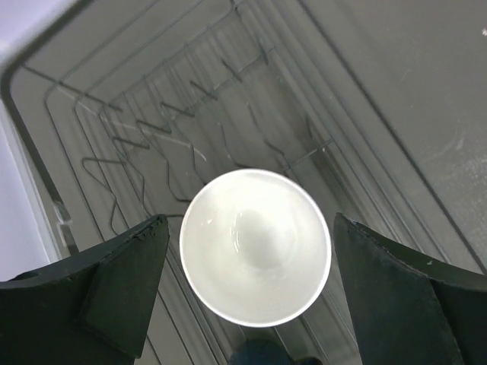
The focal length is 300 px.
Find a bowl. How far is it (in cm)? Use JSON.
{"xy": [256, 243], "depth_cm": 27.6}
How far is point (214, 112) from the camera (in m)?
0.33
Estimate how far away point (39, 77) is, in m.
0.40
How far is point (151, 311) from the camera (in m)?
0.12
